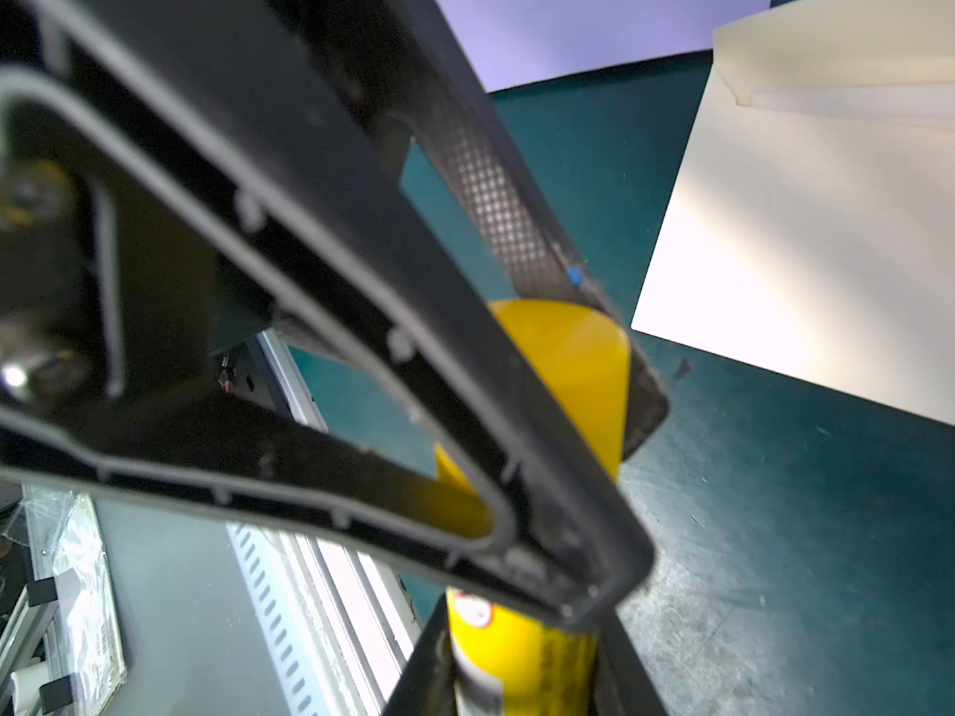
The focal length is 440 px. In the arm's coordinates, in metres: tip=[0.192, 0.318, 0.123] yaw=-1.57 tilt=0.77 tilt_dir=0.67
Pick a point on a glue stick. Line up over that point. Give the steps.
Glue stick: pixel (525, 658)
Where the gripper would land: (532, 626)
Gap right in the picture ≈ 0.011 m
Gap up in the picture ≈ 0.006 m, after correcting for the viewing angle (in raw pixels, the point is below the landing spot)
Picture right, in the arm's axes = (cos(yaw), sin(yaw)) = (cos(-1.57), sin(-1.57)) = (0.001, -1.000)
Picture up, in the arm's axes = (-sin(yaw), cos(yaw)) = (1.000, 0.001)
Move = gap right * picture right + gap up * picture up = 0.011 * (0.001, -1.000) + 0.006 * (1.000, 0.001) = (0.006, -0.011) m
Goal = tip + move = (0.192, 0.318) + (0.006, -0.011) = (0.198, 0.307) m
Length of the move = sqrt(0.006^2 + (-0.011)^2) = 0.013 m
Lined up to begin with (within 0.02 m)? 0.013 < 0.02, so yes
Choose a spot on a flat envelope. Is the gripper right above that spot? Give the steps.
Flat envelope: pixel (902, 261)
Where the gripper would land: (532, 626)
Gap right in the picture ≈ 0.087 m
Gap up in the picture ≈ 0.094 m
Picture right, in the arm's axes = (cos(yaw), sin(yaw)) = (cos(-1.57), sin(-1.57)) = (0.001, -1.000)
Picture up, in the arm's axes = (-sin(yaw), cos(yaw)) = (1.000, 0.001)
Move = gap right * picture right + gap up * picture up = 0.087 * (0.001, -1.000) + 0.094 * (1.000, 0.001) = (0.094, -0.087) m
Goal = tip + move = (0.192, 0.318) + (0.094, -0.087) = (0.286, 0.231) m
Length of the move = sqrt(0.094^2 + (-0.087)^2) = 0.128 m
Lined up (within 0.02 m)? 0.128 >= 0.02, so no
